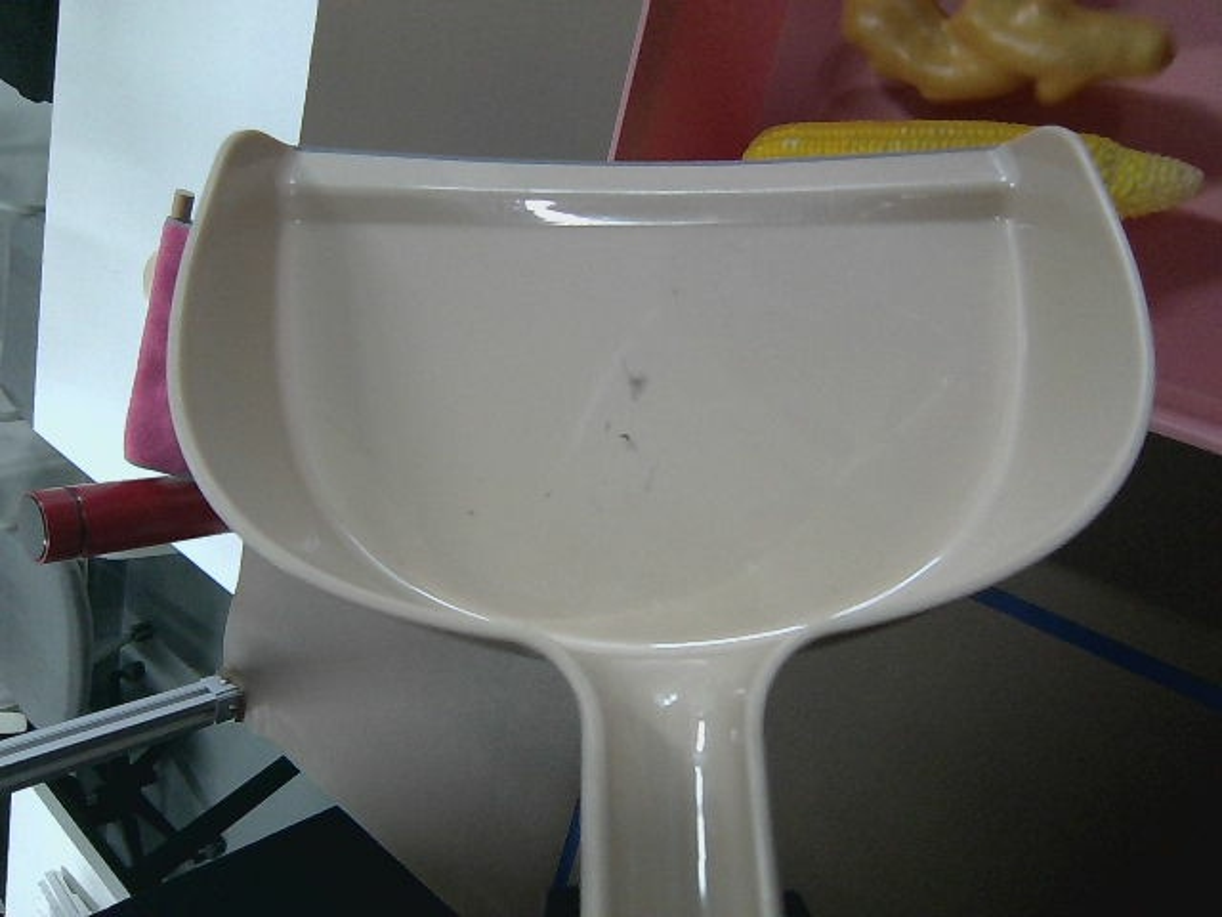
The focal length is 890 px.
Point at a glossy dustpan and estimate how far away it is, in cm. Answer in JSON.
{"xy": [650, 423], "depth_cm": 23.1}
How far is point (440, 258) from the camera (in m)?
0.248
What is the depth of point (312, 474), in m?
0.221
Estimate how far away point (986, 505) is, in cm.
21.5
